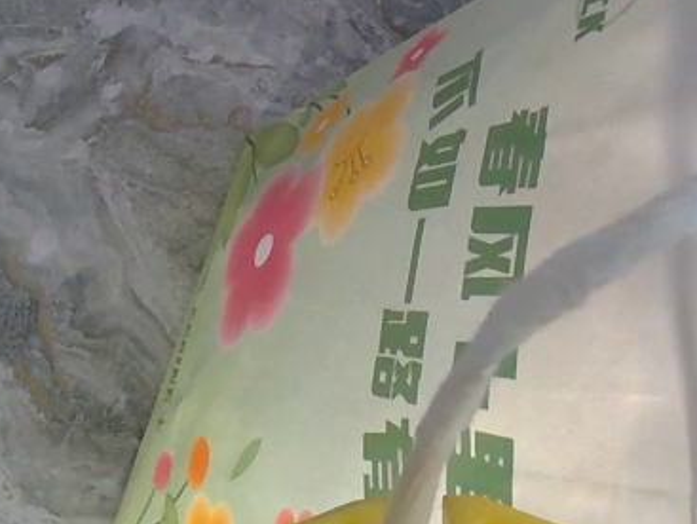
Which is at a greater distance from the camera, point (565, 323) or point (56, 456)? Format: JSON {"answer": "point (56, 456)"}
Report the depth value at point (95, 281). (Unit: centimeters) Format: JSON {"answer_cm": 32.4}
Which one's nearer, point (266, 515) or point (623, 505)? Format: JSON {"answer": "point (623, 505)"}
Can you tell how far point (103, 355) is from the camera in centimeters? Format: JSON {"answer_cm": 32.2}
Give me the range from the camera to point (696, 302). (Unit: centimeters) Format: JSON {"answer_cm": 11.2}
